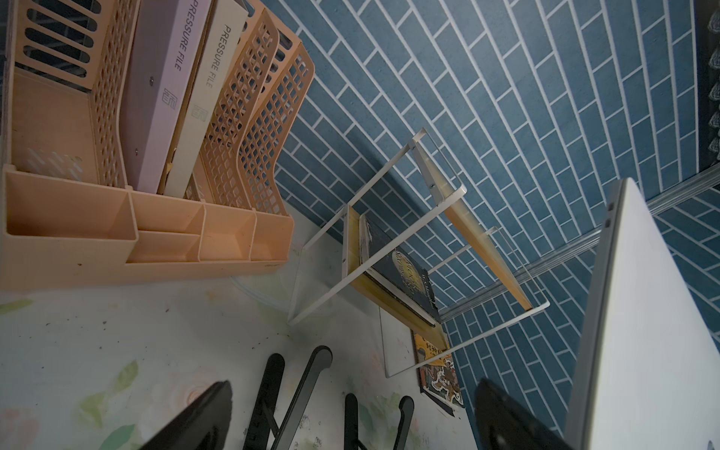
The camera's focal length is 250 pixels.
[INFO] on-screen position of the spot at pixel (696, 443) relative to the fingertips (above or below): below
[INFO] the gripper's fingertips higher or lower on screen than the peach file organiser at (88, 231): lower
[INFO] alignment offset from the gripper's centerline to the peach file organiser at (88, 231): 31.3 centimetres left, then 3.9 centimetres down
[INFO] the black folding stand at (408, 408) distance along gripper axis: 17.1 centimetres
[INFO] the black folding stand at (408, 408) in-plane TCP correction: 8.6 centimetres right, then 30.3 centimetres down
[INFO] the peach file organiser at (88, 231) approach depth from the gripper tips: 20.7 centimetres
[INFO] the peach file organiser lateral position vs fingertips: 31.3 centimetres left
